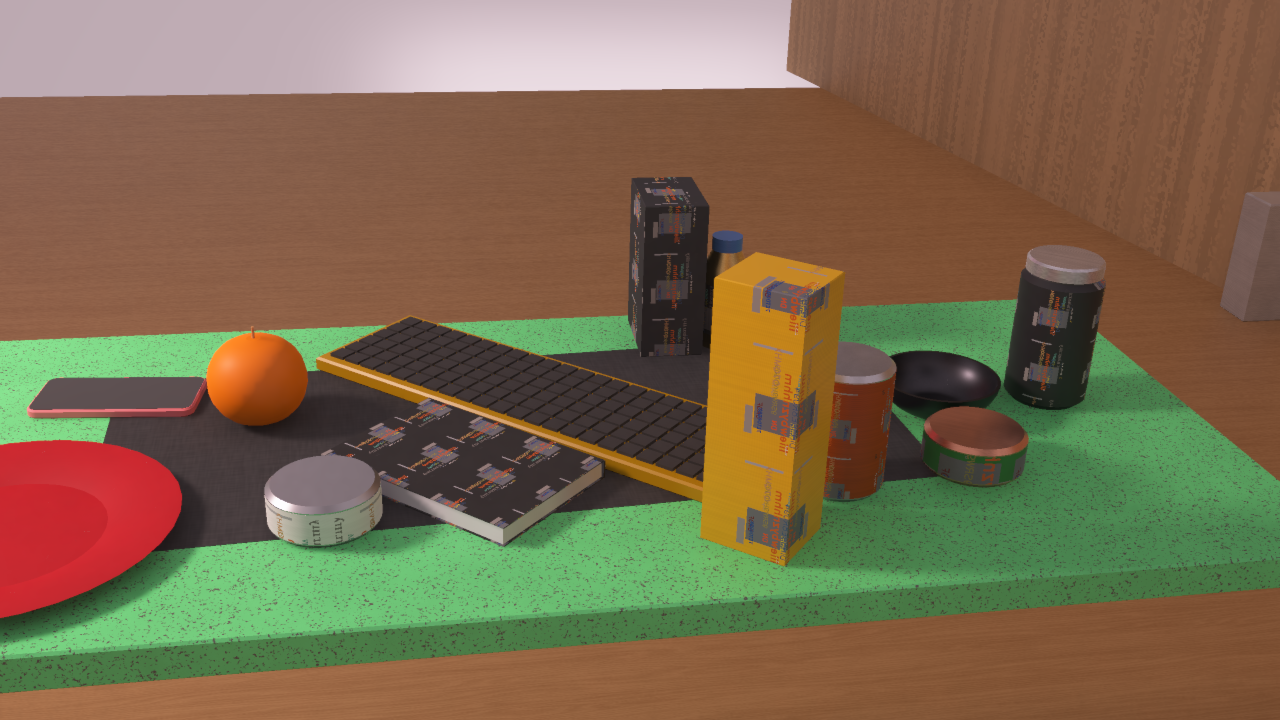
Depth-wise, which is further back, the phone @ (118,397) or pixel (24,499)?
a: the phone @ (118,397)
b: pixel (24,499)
a
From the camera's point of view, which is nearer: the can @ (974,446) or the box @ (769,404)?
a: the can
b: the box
b
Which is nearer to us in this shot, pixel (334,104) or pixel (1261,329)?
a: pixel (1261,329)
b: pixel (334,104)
a
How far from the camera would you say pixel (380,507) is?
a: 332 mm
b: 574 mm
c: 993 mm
c
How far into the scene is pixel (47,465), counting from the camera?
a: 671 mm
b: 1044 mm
b
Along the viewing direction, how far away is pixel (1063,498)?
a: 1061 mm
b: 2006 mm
a
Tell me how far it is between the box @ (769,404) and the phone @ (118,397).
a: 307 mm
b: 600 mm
b
